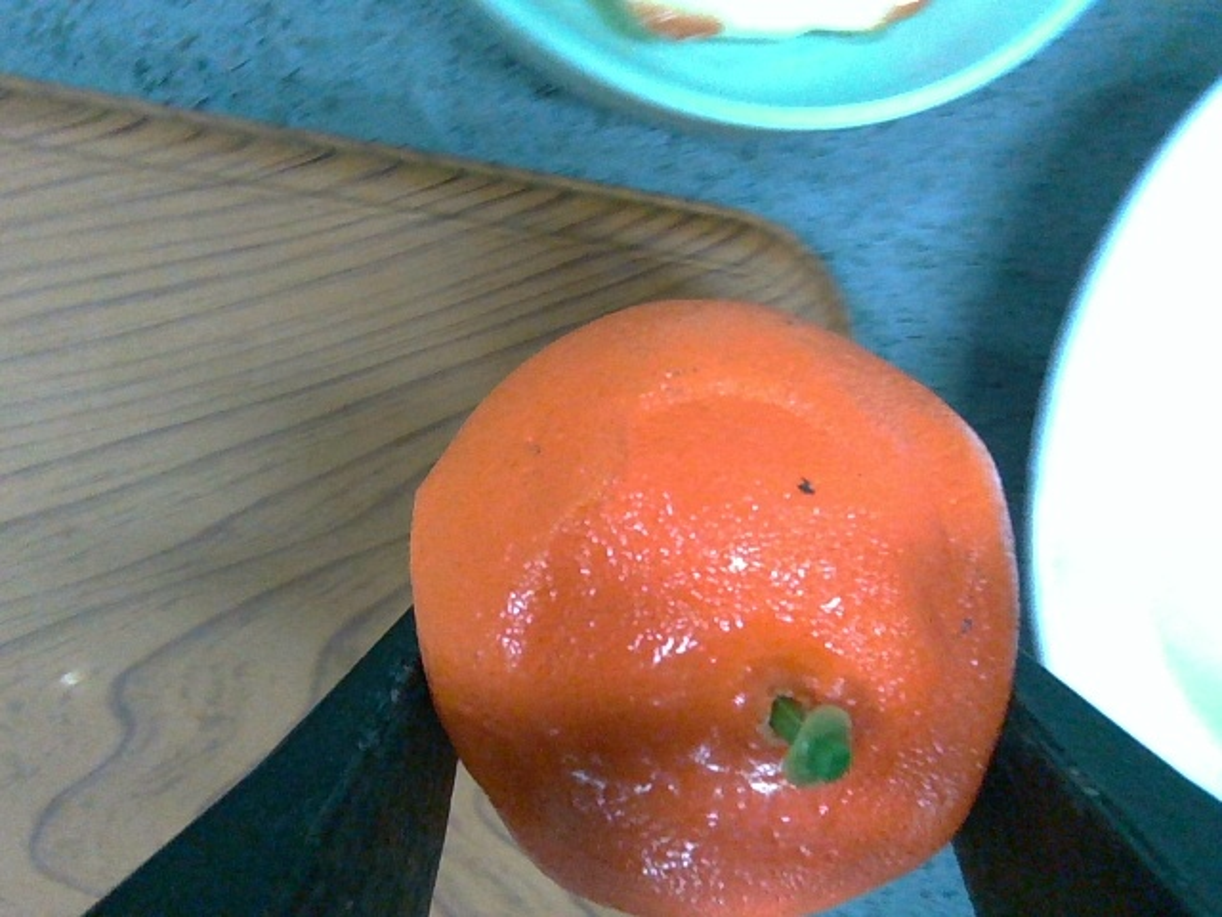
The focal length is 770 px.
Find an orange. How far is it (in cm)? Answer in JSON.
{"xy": [707, 530], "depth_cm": 6.8}
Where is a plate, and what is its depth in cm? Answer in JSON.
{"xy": [1127, 482], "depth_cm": 15.6}
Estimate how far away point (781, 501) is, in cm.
6.8
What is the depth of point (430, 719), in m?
0.080
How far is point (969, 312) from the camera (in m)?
0.179
